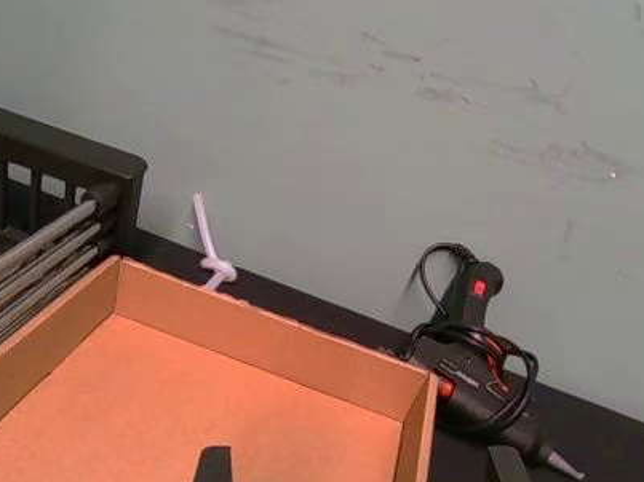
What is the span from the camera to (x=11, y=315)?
0.291m

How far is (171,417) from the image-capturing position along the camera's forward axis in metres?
0.323

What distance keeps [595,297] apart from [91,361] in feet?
1.051

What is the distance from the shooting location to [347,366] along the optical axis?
14.15 inches

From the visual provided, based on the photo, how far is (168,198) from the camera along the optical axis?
47.6 centimetres

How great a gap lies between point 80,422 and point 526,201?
11.54 inches

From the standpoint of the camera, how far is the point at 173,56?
0.433m

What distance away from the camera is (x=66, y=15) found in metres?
0.444

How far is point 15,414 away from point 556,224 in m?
0.332

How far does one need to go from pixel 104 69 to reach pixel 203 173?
9.9 centimetres

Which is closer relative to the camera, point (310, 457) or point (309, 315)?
point (310, 457)

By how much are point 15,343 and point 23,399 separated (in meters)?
0.040

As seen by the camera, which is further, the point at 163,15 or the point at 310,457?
the point at 163,15

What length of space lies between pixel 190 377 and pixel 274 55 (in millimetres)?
211

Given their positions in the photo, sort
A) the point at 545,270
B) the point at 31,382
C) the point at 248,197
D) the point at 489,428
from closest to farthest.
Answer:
the point at 31,382 → the point at 489,428 → the point at 545,270 → the point at 248,197

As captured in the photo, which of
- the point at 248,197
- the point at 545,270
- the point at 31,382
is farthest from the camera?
the point at 248,197

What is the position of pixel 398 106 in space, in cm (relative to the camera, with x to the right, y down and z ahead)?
(4.9, -8.5, 40.5)

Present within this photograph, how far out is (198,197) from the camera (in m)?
0.468

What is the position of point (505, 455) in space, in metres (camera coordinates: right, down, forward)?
(0.051, 0.060, 0.170)

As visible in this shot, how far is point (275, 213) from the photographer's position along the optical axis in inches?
17.97

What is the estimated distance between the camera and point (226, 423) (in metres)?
0.330

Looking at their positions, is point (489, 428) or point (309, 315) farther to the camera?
point (309, 315)

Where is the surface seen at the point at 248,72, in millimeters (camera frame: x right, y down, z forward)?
(-48, -111, 423)
